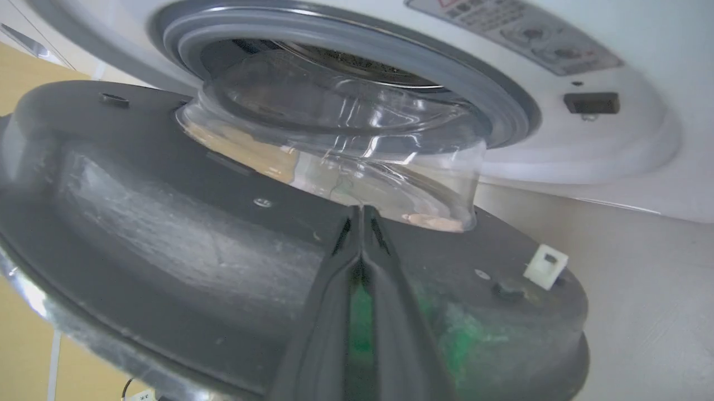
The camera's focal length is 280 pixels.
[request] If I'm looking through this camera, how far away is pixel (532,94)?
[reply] 14.5 centimetres
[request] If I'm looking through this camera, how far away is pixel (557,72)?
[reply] 11.5 centimetres
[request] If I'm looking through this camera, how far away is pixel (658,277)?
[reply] 41.3 centimetres
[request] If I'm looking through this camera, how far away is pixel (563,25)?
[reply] 8.4 centimetres
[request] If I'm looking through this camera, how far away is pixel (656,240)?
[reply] 42.0 centimetres
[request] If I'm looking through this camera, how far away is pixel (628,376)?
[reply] 42.0 centimetres
